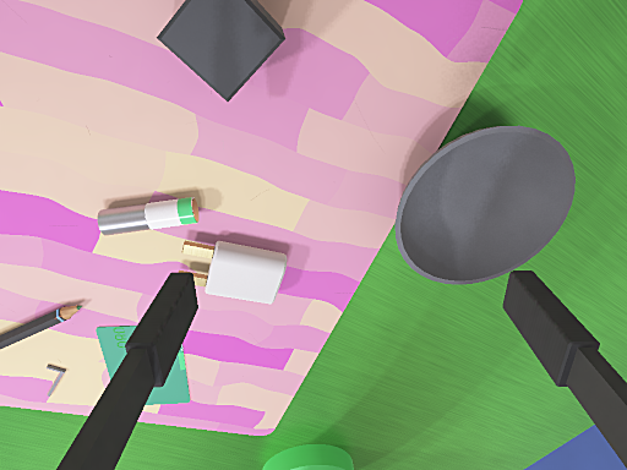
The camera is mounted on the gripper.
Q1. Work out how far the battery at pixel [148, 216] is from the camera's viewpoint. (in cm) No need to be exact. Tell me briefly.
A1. 22 centimeters, roughly.

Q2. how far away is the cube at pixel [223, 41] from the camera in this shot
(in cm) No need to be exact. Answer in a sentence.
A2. I'd estimate 16 centimeters.

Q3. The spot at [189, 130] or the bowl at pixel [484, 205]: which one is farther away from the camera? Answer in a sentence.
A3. The bowl at pixel [484, 205] is deeper.

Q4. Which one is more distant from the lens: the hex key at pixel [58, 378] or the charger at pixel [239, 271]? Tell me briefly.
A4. Looks like the hex key.

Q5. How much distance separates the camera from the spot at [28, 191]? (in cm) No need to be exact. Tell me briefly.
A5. 22 centimeters or so.

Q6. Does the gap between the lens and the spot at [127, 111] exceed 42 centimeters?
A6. no

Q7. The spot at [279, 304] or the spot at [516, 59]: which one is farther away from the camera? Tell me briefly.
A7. the spot at [279, 304]

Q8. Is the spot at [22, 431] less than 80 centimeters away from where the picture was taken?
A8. yes

